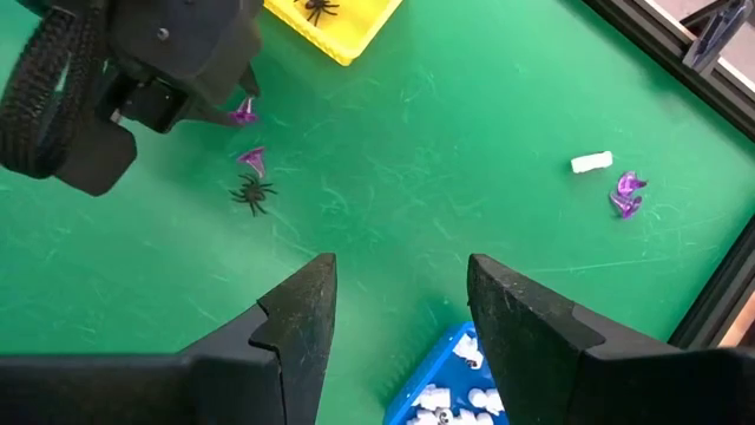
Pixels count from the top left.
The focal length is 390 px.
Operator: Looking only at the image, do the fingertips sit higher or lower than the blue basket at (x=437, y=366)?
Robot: Higher
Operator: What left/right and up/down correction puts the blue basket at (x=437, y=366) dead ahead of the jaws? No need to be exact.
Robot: 29 mm right; 127 mm down
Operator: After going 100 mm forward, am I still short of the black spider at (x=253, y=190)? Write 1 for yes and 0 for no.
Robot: 1
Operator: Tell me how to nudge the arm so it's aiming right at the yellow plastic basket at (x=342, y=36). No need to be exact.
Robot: 37 mm left; 78 mm up
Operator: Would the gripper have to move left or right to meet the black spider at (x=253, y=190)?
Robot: Left
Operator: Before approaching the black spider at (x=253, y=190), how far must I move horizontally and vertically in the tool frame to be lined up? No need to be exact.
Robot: 106 mm left; 35 mm down
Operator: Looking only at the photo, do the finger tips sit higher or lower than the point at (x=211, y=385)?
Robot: Higher
